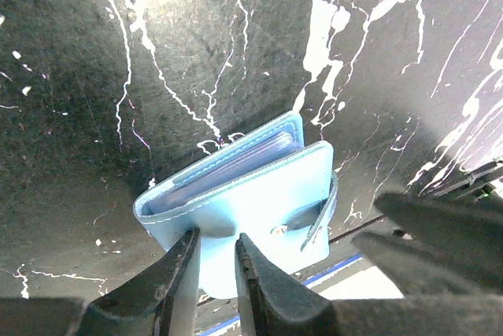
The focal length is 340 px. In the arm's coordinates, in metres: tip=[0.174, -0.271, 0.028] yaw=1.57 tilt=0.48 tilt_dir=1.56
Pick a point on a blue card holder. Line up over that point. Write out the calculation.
Blue card holder: pixel (257, 191)
Spot straight below the gripper: (214, 231)
Offset right in the image ~ 0.016 m
Offset up in the image ~ 0.025 m
Image right, in the arm's axes = (cos(yaw), sin(yaw)) = (cos(1.57), sin(1.57)) = (0.001, 1.000)
Image up, in the arm's axes = (-sin(yaw), cos(yaw)) = (-1.000, 0.001)
Move = offset right * image right + offset up * image up = 0.016 * (0.001, 1.000) + 0.025 * (-1.000, 0.001) = (-0.025, 0.016) m
New position = tip + move = (0.174, -0.271) + (-0.025, 0.016) = (0.149, -0.255) m
Distance to move = sqrt((-0.025)**2 + 0.016**2) = 0.030 m
Lined up already (within 0.02 m)? 0.030 >= 0.02, so no
